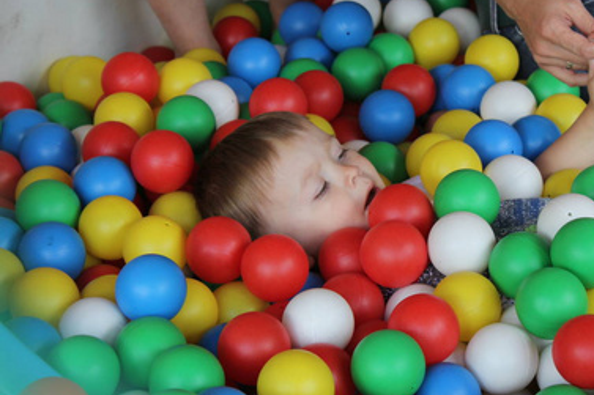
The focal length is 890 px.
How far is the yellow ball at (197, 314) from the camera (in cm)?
122.9
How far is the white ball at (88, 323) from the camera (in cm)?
114.8
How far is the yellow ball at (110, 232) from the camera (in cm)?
136.8
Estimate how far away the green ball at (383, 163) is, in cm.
159.9
